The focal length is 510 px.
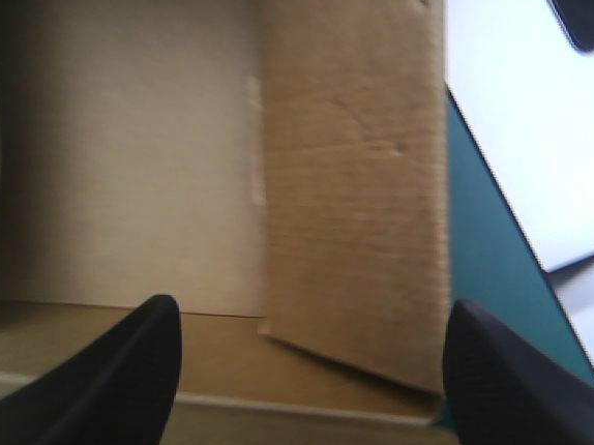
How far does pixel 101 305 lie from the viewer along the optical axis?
0.935 ft

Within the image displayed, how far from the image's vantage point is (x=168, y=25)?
280 millimetres

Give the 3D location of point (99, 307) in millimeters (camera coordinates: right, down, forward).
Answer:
(-107, 46, 285)

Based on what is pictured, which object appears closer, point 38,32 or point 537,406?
point 537,406

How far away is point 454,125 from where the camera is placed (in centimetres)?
25.9

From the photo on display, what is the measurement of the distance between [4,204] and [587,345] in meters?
0.32

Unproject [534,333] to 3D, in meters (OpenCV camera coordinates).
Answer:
(0.116, 0.054, 0.253)

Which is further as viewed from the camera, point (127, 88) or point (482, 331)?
point (127, 88)

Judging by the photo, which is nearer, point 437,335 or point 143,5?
point 437,335

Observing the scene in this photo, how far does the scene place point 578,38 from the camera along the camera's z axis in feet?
0.83

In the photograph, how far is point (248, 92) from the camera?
0.28 m

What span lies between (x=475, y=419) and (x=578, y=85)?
0.21m

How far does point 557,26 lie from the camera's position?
0.25 meters

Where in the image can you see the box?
[349, 161]

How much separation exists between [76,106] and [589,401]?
0.944 feet

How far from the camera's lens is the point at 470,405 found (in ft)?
0.35

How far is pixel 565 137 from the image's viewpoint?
25.2 cm

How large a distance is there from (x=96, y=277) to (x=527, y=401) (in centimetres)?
25.2
